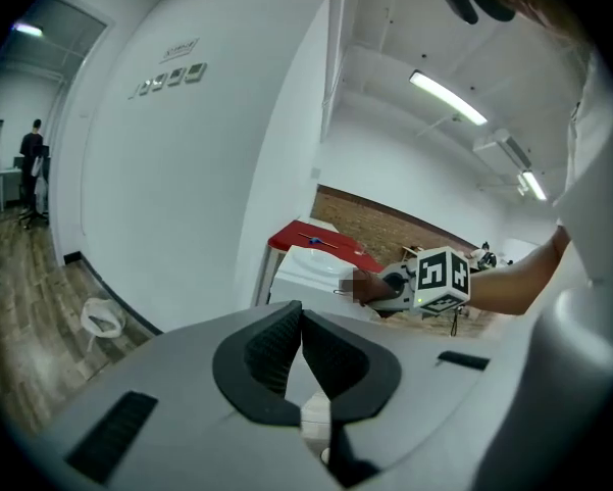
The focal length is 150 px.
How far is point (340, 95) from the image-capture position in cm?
189.4

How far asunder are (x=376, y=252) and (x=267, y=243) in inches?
105.56

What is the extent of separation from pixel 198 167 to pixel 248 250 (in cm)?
35.4

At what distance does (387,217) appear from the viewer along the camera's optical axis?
2789 millimetres

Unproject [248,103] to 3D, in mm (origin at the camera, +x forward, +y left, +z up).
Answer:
(357, 182, 449)

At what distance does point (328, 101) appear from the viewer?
1.188 m

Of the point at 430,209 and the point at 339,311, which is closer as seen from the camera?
the point at 339,311

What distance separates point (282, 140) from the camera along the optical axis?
0.544 meters

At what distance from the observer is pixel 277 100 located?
1.174ft

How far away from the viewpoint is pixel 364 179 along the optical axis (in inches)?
101.13

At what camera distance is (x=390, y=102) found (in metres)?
1.791

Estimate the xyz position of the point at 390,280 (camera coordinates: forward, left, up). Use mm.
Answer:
(296, -172, -73)

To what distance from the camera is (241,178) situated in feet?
1.391

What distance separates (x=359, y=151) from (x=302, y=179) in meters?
1.656

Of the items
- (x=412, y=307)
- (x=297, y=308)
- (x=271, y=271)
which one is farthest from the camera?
(x=271, y=271)

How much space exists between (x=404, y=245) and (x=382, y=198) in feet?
3.565

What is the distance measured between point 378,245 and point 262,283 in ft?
8.577

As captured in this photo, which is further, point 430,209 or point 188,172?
point 430,209

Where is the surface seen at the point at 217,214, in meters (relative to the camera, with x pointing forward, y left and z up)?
(0.457, 0.292, 0.099)

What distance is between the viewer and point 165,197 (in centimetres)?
44.6

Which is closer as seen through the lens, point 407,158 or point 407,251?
point 407,158

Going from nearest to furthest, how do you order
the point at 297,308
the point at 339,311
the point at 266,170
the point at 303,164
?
the point at 297,308 < the point at 339,311 < the point at 266,170 < the point at 303,164

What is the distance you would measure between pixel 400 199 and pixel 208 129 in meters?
3.121
